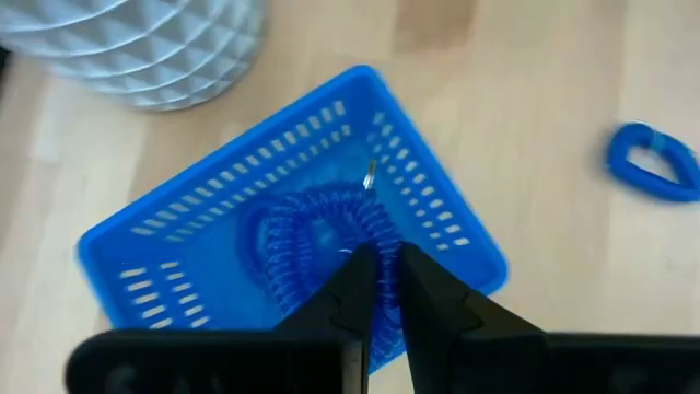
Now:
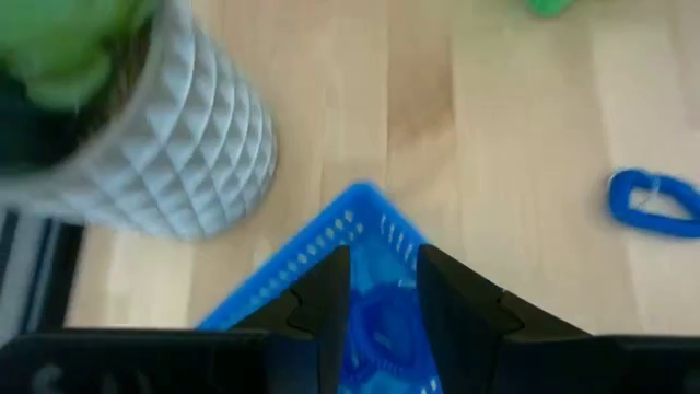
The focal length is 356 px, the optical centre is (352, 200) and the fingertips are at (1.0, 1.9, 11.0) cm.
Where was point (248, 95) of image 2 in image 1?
out of view
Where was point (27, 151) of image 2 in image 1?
out of view
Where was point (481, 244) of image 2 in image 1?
[472, 171]
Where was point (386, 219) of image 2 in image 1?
[383, 119]
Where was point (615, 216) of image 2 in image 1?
[610, 168]
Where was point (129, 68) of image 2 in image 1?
out of view
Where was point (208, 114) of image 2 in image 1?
out of view
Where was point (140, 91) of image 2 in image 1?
out of view
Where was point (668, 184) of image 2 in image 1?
[667, 143]
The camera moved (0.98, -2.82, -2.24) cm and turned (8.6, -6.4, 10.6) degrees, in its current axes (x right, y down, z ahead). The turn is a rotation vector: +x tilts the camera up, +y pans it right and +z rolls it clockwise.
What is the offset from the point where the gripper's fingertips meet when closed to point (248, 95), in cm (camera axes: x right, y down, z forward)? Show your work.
Match in image 1: out of view, so can't triangulate
Estimated depth ~ 21.8 cm
Right of the camera = (x - centre x) * depth / focal length = (248 - 352) * 21.8 / 356 = -6.4 cm
Down from the camera = (y - centre y) * depth / focal length = (95 - 200) * 21.8 / 356 = -6.4 cm
From the fingertips = (right, down, depth) - fingertips = (-6.4, -6.4, 21.8) - (1.0, 1.9, 11.0) = (-7.4, -8.3, 10.8) cm
Is that point where the fingertips would close? no
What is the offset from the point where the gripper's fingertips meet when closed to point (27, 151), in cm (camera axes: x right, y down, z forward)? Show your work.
Match in image 1: out of view, so can't triangulate
Estimated depth ~ 13.5 cm
Right of the camera ~ -12.5 cm
Down from the camera ~ -1.9 cm
From the fingertips = (right, down, depth) - fingertips = (-12.5, -1.9, 13.5) - (1.0, 1.9, 11.0) = (-13.5, -3.8, 2.5) cm
Is that point where the fingertips would close? no
